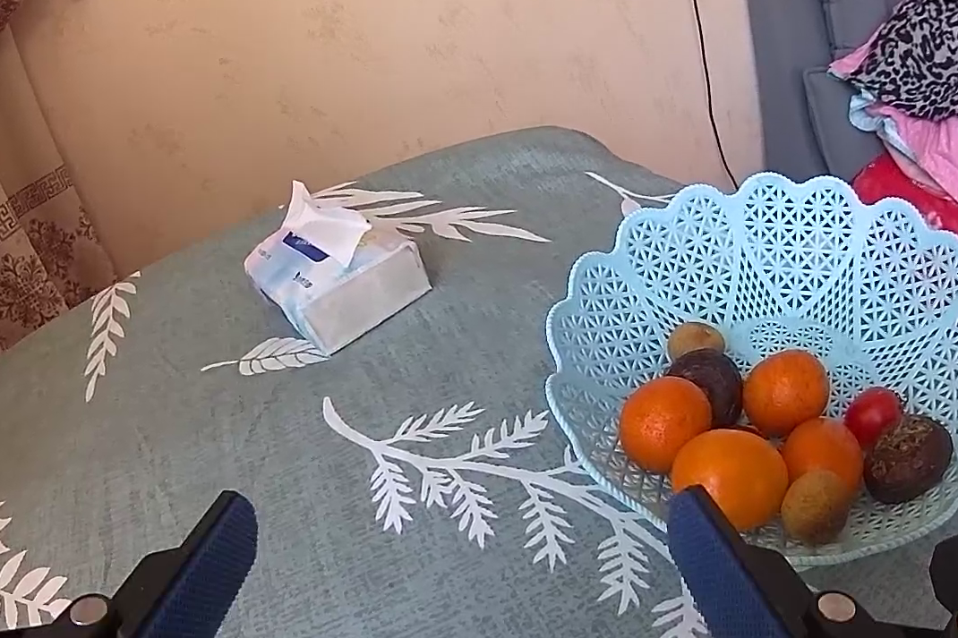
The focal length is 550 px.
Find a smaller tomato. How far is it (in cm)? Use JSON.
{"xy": [872, 411], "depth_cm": 18.0}
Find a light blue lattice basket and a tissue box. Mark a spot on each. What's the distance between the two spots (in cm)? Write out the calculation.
Light blue lattice basket: pixel (782, 265), depth ≈ 26.5 cm
Tissue box: pixel (330, 301), depth ≈ 34.0 cm
Offset across the image ≈ 25.9 cm
Depth offset = 34.0 - 26.5 = 7.5 cm
Total distance = √(offset across the image² + depth offset²) = √(25.9² + 7.5²) = 27.0 cm
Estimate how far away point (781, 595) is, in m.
0.070
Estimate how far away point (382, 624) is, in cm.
20.2
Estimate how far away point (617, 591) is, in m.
0.189
